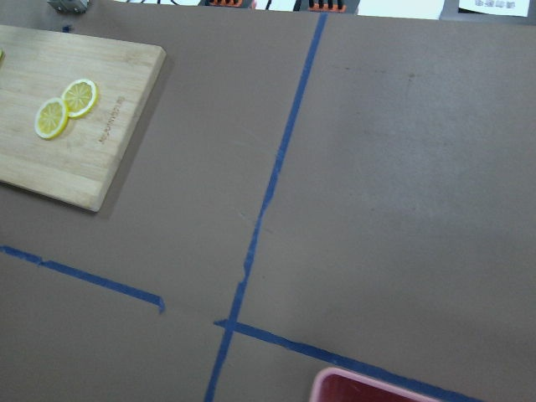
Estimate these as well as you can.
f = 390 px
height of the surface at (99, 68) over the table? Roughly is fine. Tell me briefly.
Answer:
The surface at (99, 68) is 16 mm above the table.
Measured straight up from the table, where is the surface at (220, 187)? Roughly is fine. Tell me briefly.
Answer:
Relative to the table, the height of the surface at (220, 187) is 0 mm.
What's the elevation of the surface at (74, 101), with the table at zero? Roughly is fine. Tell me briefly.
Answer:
Relative to the table, the height of the surface at (74, 101) is 18 mm.
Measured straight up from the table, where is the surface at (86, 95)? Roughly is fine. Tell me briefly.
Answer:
Measured up from the table, the surface at (86, 95) is at 18 mm.
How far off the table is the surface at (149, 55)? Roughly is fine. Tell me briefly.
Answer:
Measured up from the table, the surface at (149, 55) is at 15 mm.
